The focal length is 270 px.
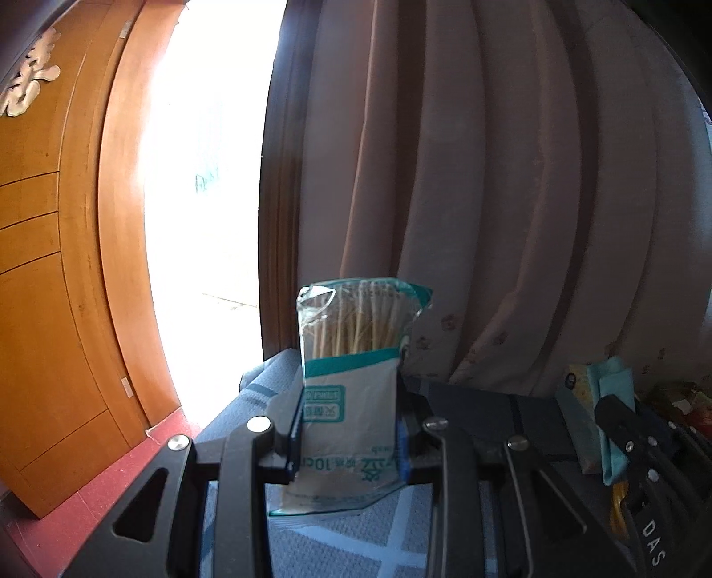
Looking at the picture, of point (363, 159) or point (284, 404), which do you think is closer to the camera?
point (284, 404)

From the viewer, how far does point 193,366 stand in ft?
4.600

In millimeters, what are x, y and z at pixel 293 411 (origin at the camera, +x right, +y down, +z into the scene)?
(-18, 35, 83)

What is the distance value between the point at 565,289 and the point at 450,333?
0.136 metres

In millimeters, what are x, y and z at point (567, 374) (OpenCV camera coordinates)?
(250, 81, 229)

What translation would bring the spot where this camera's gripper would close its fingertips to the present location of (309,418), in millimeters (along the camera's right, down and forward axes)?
(-13, 3, -46)

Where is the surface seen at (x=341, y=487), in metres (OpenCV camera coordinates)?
(-0.002, 0.059, 0.073)

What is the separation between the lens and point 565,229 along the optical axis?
0.584 ft

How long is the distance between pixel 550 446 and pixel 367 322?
9.31 inches

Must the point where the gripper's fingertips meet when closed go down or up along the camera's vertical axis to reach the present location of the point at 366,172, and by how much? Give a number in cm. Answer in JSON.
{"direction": "up", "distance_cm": 14.2}

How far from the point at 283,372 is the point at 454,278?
0.199 m

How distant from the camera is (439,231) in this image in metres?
0.216

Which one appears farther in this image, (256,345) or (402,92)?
(256,345)

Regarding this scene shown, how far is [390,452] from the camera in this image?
0.078 metres

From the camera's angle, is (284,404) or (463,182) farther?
(463,182)

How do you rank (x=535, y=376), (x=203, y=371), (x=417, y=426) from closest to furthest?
(x=417, y=426) < (x=535, y=376) < (x=203, y=371)

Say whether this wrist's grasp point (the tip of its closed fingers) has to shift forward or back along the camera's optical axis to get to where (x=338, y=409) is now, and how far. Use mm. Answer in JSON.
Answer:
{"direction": "back", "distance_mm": 45}

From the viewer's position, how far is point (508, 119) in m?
0.172

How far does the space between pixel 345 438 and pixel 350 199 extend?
0.252m

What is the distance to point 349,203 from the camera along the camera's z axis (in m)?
0.280

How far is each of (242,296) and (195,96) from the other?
6.822ft

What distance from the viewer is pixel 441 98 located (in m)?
0.162

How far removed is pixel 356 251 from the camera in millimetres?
242

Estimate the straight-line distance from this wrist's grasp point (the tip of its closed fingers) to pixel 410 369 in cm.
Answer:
17.6

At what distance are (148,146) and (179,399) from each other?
113.3 centimetres

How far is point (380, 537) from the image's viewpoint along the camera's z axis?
12.4 cm

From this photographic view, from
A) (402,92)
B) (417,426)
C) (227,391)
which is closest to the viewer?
(417,426)
